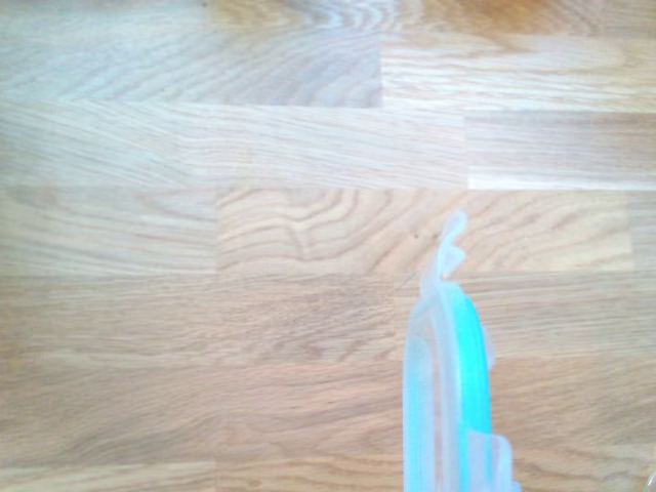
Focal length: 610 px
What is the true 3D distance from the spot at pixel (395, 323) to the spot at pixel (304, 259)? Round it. It's about 6 centimetres.
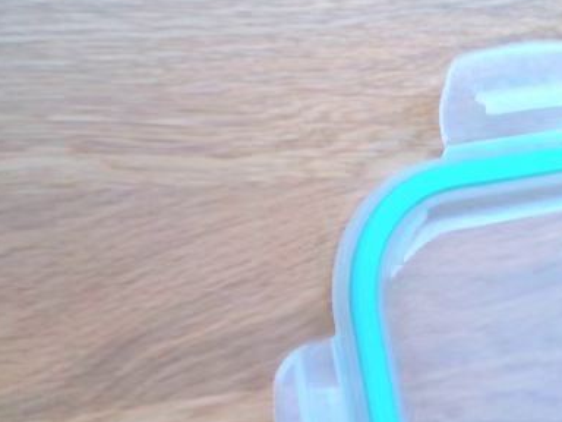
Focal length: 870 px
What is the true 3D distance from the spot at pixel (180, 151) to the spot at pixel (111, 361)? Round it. It's about 5 centimetres.
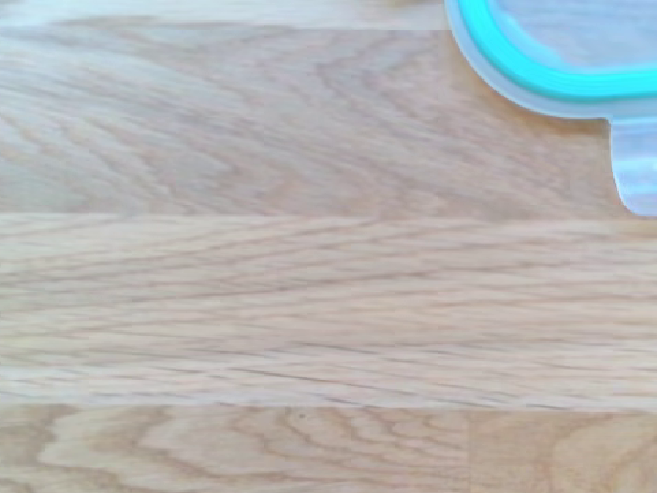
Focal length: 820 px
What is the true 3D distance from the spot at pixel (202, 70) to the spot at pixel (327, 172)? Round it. It's about 4 centimetres.
